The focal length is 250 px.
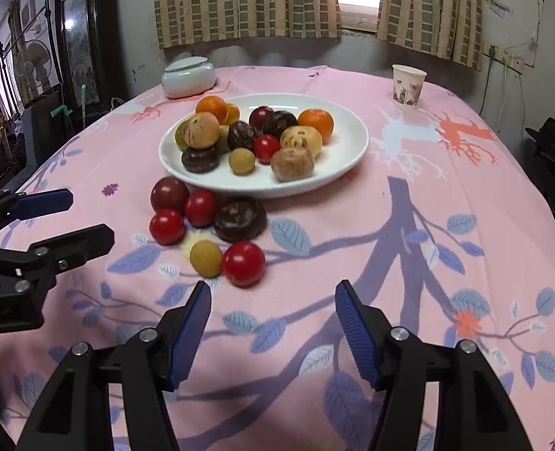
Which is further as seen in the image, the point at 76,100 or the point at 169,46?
the point at 76,100

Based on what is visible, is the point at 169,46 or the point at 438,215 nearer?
the point at 438,215

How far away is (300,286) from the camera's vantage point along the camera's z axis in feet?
0.575

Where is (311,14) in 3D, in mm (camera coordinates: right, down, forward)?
(137, -836, 722)

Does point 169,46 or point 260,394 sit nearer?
point 260,394

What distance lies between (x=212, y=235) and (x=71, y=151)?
411mm

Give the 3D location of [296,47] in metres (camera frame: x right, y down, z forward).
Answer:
(0.088, -0.813, 0.929)

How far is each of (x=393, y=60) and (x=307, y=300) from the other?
113.9cm

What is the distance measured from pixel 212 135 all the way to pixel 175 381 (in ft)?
0.776

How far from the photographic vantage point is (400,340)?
0.233ft

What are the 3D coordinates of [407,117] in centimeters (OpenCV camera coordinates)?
(23.6, -19.4, 37.6)

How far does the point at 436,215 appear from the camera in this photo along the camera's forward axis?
0.706 ft

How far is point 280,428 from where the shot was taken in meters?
0.106

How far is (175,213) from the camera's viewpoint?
0.653ft

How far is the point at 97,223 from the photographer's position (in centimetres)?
22.7

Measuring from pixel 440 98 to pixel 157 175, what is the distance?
64.3cm

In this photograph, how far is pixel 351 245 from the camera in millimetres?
198

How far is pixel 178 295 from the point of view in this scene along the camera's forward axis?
17.0 cm

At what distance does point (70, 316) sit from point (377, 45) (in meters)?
1.248

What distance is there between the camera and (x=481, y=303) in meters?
0.144

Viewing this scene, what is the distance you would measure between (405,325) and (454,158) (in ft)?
0.859

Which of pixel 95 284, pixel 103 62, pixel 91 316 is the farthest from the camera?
pixel 103 62

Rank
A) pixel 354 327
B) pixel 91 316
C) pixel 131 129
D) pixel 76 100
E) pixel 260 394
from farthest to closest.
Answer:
1. pixel 76 100
2. pixel 131 129
3. pixel 91 316
4. pixel 260 394
5. pixel 354 327
